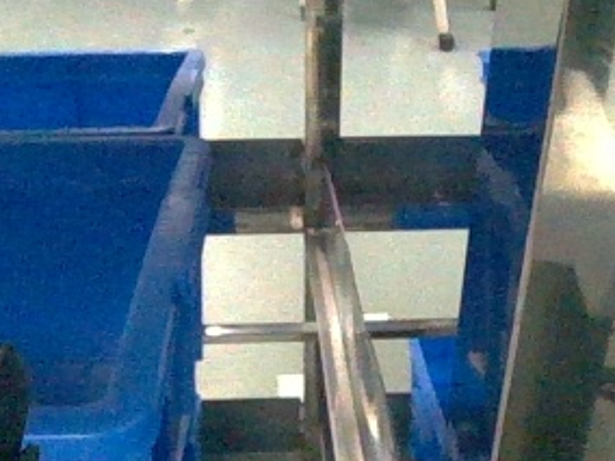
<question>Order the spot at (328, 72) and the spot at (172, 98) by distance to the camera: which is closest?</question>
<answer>The spot at (172, 98).</answer>
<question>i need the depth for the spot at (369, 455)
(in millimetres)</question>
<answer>579 mm.</answer>
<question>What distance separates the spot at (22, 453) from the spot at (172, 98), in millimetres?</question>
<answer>657 mm.</answer>
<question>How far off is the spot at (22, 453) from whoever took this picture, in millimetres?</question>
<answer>101 mm.</answer>
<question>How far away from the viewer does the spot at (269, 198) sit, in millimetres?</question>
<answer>1003 mm.</answer>
